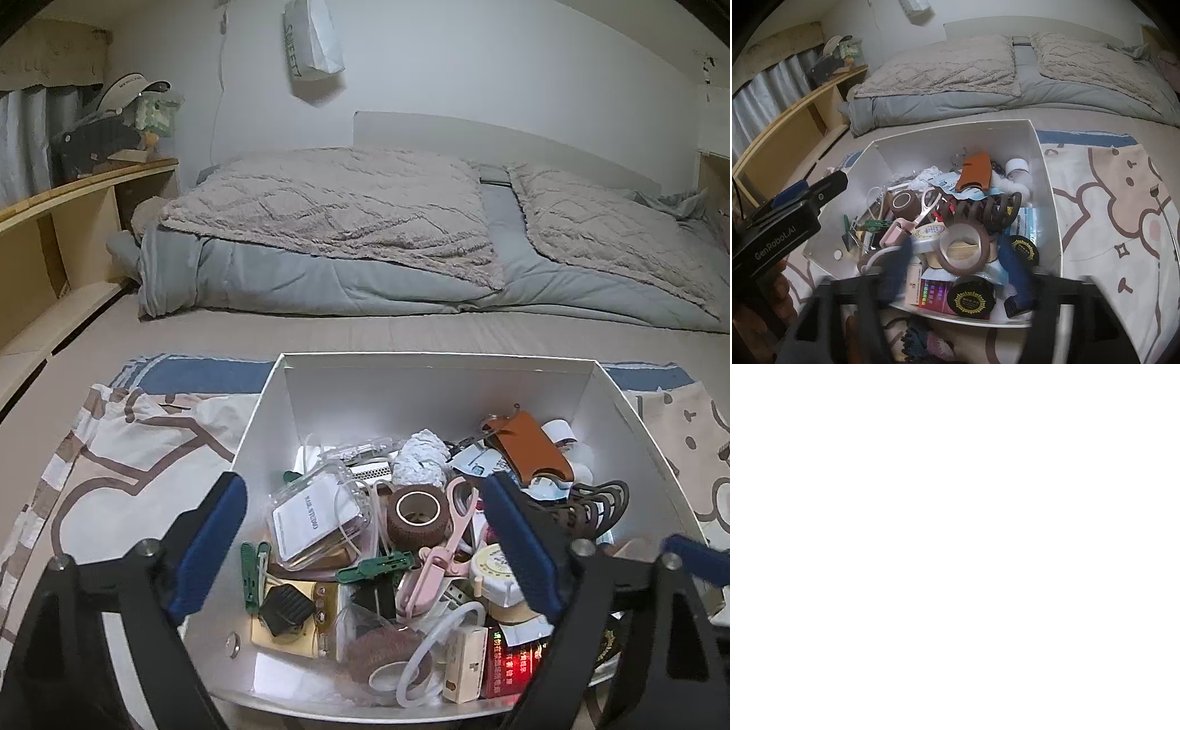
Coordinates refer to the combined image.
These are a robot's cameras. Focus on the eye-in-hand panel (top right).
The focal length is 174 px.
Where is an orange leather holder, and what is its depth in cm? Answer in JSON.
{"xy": [975, 171], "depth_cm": 24.2}
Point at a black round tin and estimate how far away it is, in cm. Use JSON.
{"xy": [972, 299], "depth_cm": 14.1}
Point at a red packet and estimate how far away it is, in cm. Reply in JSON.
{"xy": [933, 294], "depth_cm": 17.8}
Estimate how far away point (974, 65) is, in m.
0.513
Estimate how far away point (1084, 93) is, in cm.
42.8
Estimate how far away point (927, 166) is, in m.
0.339
